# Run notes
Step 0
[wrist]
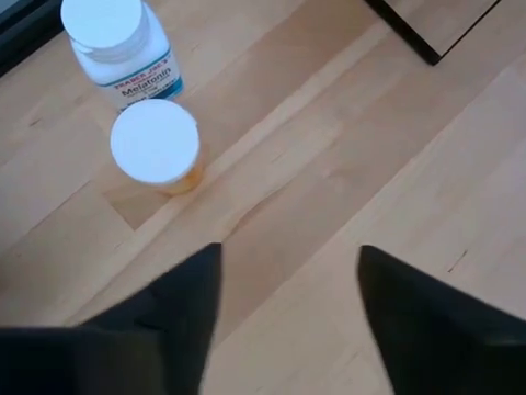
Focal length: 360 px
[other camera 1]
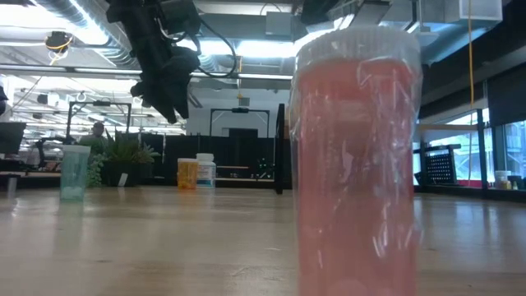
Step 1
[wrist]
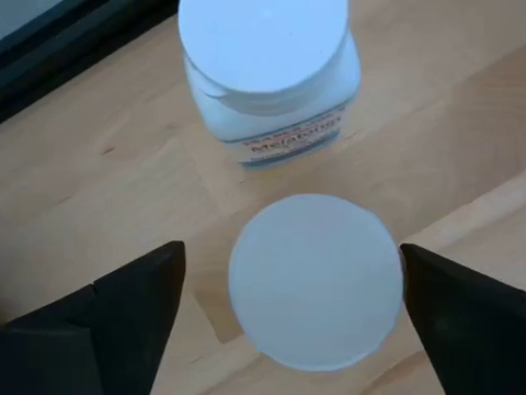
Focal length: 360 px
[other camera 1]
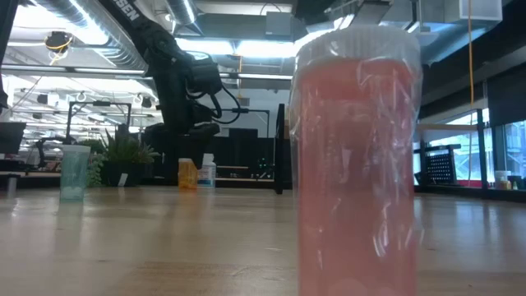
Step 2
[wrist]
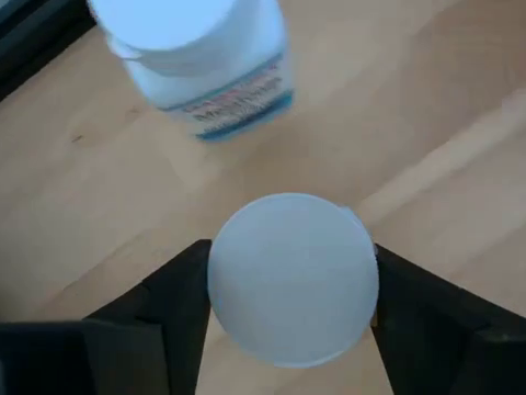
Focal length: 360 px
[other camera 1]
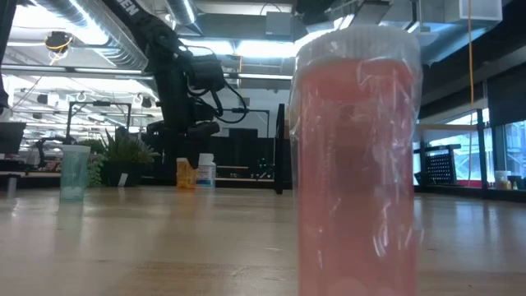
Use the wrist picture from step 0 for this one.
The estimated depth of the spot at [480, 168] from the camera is 26.0 cm.
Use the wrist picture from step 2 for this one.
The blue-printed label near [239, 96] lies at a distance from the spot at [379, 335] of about 8.4 cm.
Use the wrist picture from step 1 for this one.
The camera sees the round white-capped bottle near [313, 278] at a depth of 8.9 cm.
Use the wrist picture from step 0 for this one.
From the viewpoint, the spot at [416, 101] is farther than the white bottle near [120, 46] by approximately 9.0 cm.
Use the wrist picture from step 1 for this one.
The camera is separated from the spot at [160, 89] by 16.6 cm.
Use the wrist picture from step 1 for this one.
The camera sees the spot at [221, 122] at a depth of 9.9 cm.
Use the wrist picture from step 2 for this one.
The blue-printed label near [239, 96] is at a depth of 11.7 cm.
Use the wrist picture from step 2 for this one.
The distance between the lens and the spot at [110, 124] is 16.7 cm.
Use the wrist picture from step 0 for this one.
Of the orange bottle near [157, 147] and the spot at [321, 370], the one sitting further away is the spot at [321, 370].
